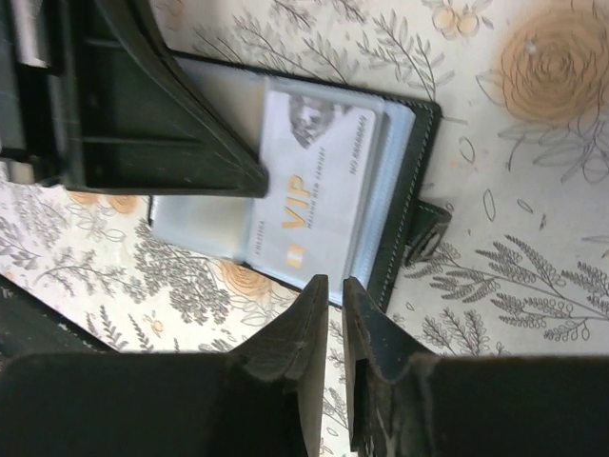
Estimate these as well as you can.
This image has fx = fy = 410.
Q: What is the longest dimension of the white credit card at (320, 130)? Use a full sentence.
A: The span of the white credit card at (320, 130) along its longest direction is 9.0 centimeters.
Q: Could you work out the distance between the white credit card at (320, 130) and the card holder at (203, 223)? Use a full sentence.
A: Between the white credit card at (320, 130) and the card holder at (203, 223), the distance is 9.3 centimeters.
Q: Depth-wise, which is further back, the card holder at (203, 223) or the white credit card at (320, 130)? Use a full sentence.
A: Of the card holder at (203, 223) and the white credit card at (320, 130), the more remote from the camera is the card holder.
